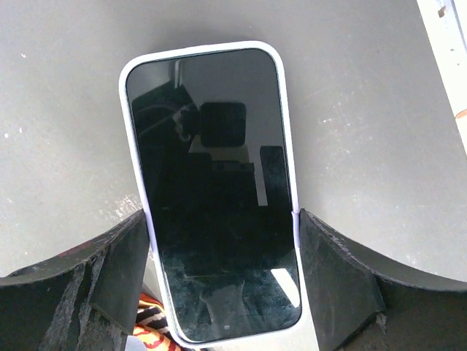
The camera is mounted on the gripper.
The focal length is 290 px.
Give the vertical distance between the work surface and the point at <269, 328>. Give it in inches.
Its height is 1.5 inches.
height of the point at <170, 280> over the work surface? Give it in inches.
Its height is 1.5 inches.
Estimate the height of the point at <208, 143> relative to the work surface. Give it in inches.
It's 1.0 inches up.
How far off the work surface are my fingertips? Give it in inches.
The drop is 0.9 inches.
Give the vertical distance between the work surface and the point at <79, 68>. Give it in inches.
Its height is 0.0 inches.
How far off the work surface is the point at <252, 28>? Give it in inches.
Its height is 0.0 inches.
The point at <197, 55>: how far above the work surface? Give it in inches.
Its height is 0.7 inches.
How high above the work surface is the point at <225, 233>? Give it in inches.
It's 1.2 inches up.
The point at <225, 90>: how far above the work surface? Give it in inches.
It's 0.8 inches up.
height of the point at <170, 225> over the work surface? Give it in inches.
It's 1.3 inches up.
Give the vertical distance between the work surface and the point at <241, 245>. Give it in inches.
Its height is 1.2 inches.
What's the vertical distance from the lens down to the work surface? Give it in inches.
The camera is at 6.0 inches.
